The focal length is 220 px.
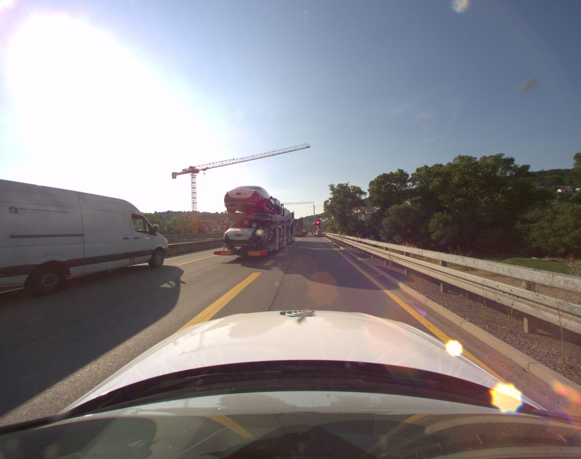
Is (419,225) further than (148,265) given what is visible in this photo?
Yes

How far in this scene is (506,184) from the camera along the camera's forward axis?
70.8 m

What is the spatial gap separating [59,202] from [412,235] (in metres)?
78.9

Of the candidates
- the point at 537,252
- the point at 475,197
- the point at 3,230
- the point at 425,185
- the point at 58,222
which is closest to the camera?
the point at 3,230

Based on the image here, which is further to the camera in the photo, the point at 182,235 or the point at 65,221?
the point at 182,235

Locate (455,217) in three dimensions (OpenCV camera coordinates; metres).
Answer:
(57.34, -3.61, 77.31)

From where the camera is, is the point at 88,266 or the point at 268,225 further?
the point at 268,225

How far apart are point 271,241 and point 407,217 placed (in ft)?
230

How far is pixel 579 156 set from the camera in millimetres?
61458

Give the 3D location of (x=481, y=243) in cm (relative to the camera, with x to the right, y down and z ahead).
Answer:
(5398, 441, 6287)

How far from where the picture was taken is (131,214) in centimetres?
760

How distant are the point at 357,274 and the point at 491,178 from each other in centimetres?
8266

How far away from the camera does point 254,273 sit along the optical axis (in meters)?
7.41

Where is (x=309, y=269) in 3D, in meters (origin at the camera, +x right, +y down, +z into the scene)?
(0.56, 1.54, 8.21)

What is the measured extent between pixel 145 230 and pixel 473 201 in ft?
275

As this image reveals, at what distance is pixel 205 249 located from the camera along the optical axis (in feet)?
55.2

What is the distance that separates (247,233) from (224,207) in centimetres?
196

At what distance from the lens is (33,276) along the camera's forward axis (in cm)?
482

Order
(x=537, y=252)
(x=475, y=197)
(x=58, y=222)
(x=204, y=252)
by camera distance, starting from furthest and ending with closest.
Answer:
(x=475, y=197)
(x=537, y=252)
(x=204, y=252)
(x=58, y=222)

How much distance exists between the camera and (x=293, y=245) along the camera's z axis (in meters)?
20.8

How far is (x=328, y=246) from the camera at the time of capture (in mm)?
19122

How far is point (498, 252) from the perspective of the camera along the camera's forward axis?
198ft

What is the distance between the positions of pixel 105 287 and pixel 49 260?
4.21ft
